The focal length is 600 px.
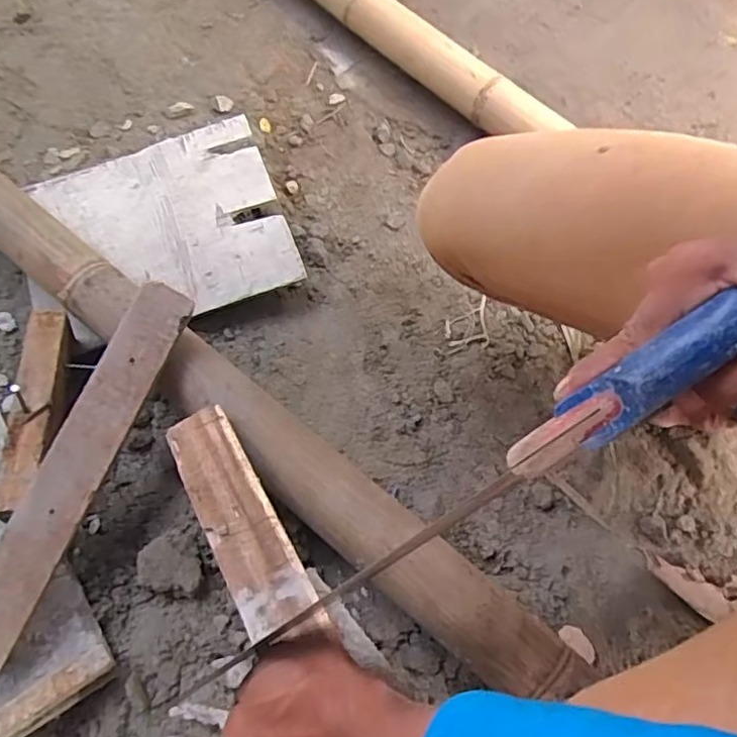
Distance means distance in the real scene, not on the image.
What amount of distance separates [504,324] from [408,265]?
0.138 meters

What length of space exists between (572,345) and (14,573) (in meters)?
0.589

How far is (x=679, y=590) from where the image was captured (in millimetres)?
562

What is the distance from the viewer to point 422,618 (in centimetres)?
50.4

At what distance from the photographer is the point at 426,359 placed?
2.241 feet

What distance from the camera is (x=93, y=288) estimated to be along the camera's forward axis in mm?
606

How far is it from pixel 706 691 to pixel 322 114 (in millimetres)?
775

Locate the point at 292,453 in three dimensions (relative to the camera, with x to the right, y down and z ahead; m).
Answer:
(-0.068, 0.077, 0.537)

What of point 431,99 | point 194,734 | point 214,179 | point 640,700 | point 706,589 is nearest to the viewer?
point 640,700

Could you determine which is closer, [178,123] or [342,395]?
[342,395]

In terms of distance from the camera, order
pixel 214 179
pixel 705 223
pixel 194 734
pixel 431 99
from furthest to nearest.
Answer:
pixel 431 99
pixel 214 179
pixel 194 734
pixel 705 223

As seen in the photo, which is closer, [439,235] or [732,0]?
[439,235]

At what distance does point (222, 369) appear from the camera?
58.2 centimetres

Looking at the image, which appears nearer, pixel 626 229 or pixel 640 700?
pixel 640 700

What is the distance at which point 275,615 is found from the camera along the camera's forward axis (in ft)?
1.440

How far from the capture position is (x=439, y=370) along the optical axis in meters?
0.676

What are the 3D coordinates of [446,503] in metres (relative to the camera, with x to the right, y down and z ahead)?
(0.080, 0.139, 0.617)

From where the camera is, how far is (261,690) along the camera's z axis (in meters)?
0.378

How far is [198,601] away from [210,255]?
1.226ft

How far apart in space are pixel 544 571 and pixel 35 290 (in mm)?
633

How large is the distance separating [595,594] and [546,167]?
1.305 feet

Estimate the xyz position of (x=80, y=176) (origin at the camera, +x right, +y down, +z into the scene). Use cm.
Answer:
(-35.7, -23.8, 73.8)

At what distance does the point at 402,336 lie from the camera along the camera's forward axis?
698 mm
